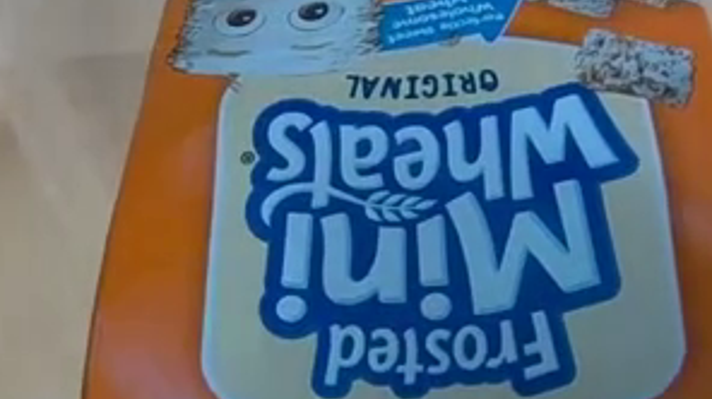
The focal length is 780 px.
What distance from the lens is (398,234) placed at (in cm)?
7.3

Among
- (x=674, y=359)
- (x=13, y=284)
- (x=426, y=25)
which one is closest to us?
(x=674, y=359)

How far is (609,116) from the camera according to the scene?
7.8cm

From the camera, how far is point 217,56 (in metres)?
0.09

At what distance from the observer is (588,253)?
7.0cm

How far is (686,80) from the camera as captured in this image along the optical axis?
0.08 meters

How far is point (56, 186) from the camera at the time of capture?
7.88 inches

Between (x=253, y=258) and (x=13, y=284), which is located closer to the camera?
(x=253, y=258)

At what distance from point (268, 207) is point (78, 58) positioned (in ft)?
0.41

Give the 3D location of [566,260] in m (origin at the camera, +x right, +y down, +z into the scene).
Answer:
(0.019, 0.006, 0.070)

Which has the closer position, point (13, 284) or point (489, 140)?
point (489, 140)

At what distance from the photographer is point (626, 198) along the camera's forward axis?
0.07m

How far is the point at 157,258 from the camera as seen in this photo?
0.07 m

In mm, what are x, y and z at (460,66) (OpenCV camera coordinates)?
(11, -14, 83)

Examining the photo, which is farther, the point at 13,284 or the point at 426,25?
the point at 13,284

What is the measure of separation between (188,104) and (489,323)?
3.9 centimetres

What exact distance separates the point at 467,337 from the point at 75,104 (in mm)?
147

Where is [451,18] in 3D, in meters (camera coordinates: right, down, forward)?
(0.010, -0.019, 0.087)

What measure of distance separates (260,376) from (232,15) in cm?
4.3

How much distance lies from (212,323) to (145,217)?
14 millimetres

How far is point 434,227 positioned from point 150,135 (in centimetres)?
3.1

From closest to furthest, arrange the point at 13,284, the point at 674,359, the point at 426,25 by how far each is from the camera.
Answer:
1. the point at 674,359
2. the point at 426,25
3. the point at 13,284

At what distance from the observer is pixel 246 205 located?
76 millimetres
